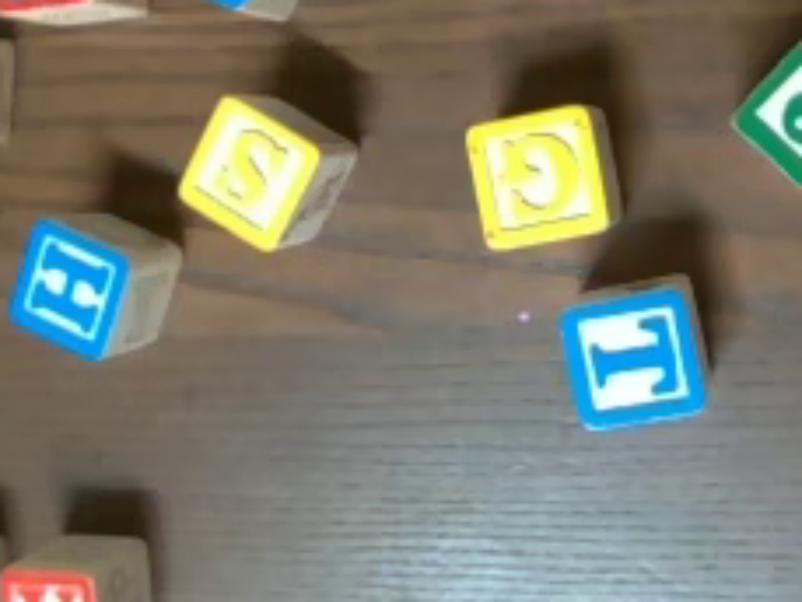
> For the yellow-faced cube at (x=544, y=176), the stationary target, which direction must the wooden block at (x=271, y=162) be moved horizontally in the image?
Right
> Measured from the camera's view, what's the offset of the wooden cube at (x=78, y=586) from the yellow-faced cube at (x=544, y=176) in left/right, up/down and forward/back? (Unit: centimetres)
Left 12.6 cm, down 10.9 cm, forward 4.4 cm
> Does the width of the yellow-faced cube at (x=544, y=176) fall short of 1.9 cm? Yes or no?
No
> Is the wooden block at (x=271, y=162) too wide to grasp if the fingers open to 2 cm? Yes or no?
Yes
> To get to the wooden block at (x=271, y=162), does the wooden cube at (x=78, y=586) need to travel up or down in the frame?
Up
